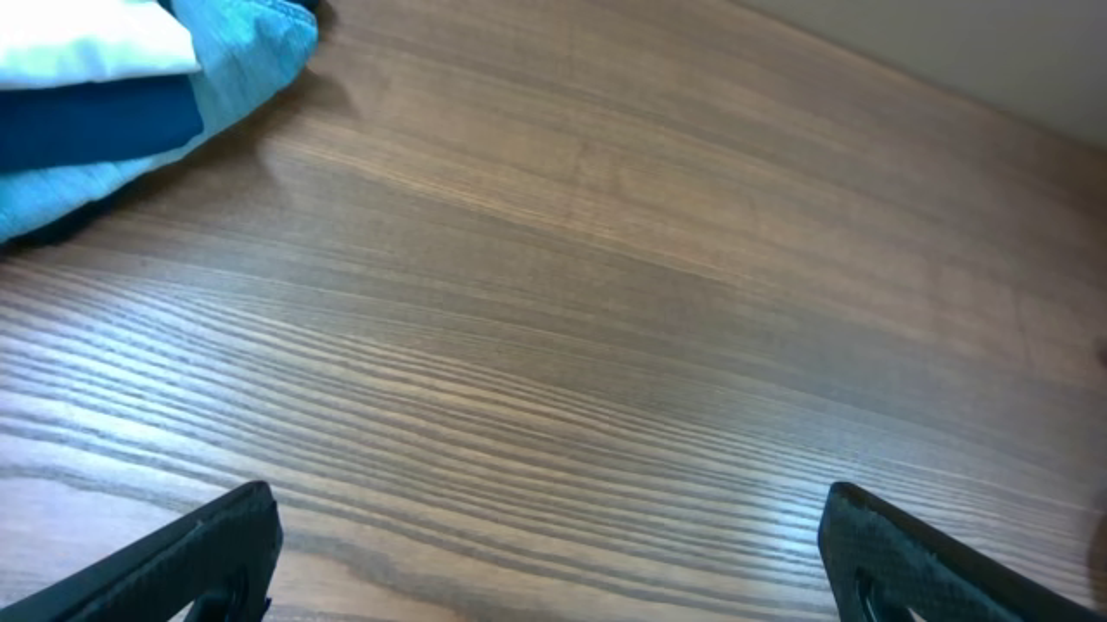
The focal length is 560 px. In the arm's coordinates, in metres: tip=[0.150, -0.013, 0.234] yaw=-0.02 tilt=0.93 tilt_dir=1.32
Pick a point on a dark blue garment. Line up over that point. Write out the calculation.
Dark blue garment: at (97, 121)
Where the gripper would land: (420, 556)
Error right in the image ≈ -0.193 m
Error up in the image ≈ 0.203 m
Image right, in the arm's axes = (cos(yaw), sin(yaw)) = (cos(-0.02), sin(-0.02)) = (1.000, -0.020)
Image up, in the arm's axes = (-sin(yaw), cos(yaw)) = (0.020, 1.000)
Move = error right × image right + error up × image up = -0.193 × (1.000, -0.020) + 0.203 × (0.020, 1.000) = (-0.189, 0.207) m
New position = tip + move = (0.150, -0.013) + (-0.189, 0.207) = (-0.039, 0.194) m
Length of the move = √((-0.189)² + 0.207²) = 0.280 m
Lined up already (within 0.02 m)? 0.280 ≥ 0.02, so no
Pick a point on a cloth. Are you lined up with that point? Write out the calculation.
Cloth: at (255, 35)
Where the gripper would land: (420, 556)
Error right in the image ≈ -0.139 m
Error up in the image ≈ 0.297 m
Image right, in the arm's axes = (cos(yaw), sin(yaw)) = (cos(-0.02), sin(-0.02)) = (1.000, -0.020)
Image up, in the arm's axes = (-sin(yaw), cos(yaw)) = (0.020, 1.000)
Move = error right × image right + error up × image up = -0.139 × (1.000, -0.020) + 0.297 × (0.020, 1.000) = (-0.133, 0.300) m
New position = tip + move = (0.150, -0.013) + (-0.133, 0.300) = (0.017, 0.287) m
Length of the move = √((-0.133)² + 0.300²) = 0.328 m
Lined up (within 0.02 m)? 0.328 ≥ 0.02, so no
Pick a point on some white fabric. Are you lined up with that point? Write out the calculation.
White fabric: at (75, 42)
Where the gripper would land: (420, 556)
Error right in the image ≈ -0.189 m
Error up in the image ≈ 0.213 m
Image right, in the arm's axes = (cos(yaw), sin(yaw)) = (cos(-0.02), sin(-0.02)) = (1.000, -0.020)
Image up, in the arm's axes = (-sin(yaw), cos(yaw)) = (0.020, 1.000)
Move = error right × image right + error up × image up = -0.189 × (1.000, -0.020) + 0.213 × (0.020, 1.000) = (-0.185, 0.217) m
New position = tip + move = (0.150, -0.013) + (-0.185, 0.217) = (-0.035, 0.204) m
Length of the move = √((-0.185)² + 0.217²) = 0.285 m
Lined up (within 0.02 m)? 0.285 ≥ 0.02, so no
